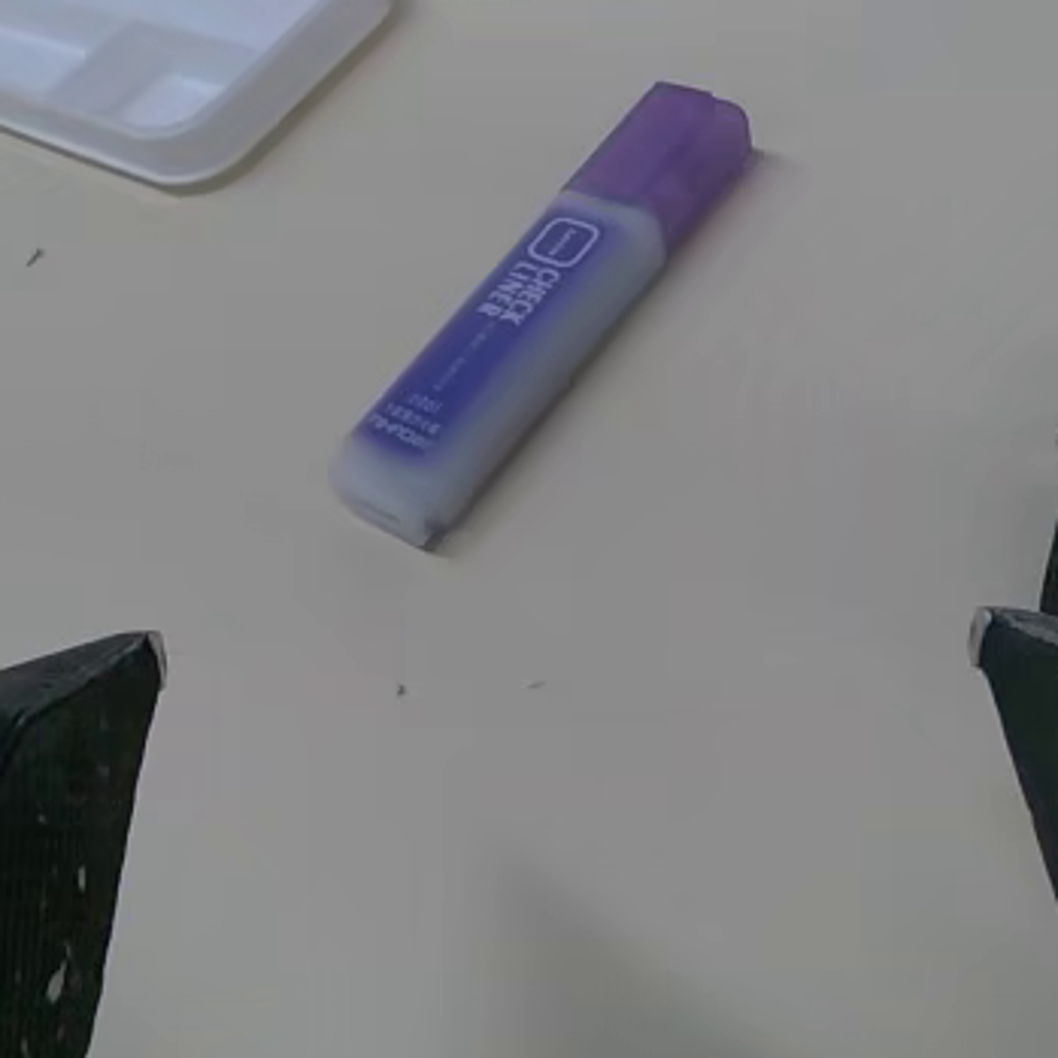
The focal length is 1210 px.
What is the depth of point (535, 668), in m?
0.203
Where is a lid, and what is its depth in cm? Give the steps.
Pixel: (671, 156)
Opposite edges: (622, 122), (716, 198)
Span in pixels = sqrt((716 - 622)^2 + (198 - 122)^2) = 121 px
True span ≈ 2.6 cm
Depth = focal length * true span / span in pixels = 1210 * 2.6 / 121 = 26.0 cm
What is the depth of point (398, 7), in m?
0.335
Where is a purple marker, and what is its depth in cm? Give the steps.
Pixel: (444, 428)
Opposite edges: (497, 269), (593, 348)
Span in pixels = sqrt((593 - 497)^2 + (348 - 269)^2) = 124 px
True span ≈ 2.4 cm
Depth = focal length * true span / span in pixels = 1210 * 2.4 / 124 = 23.4 cm
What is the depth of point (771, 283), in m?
0.236
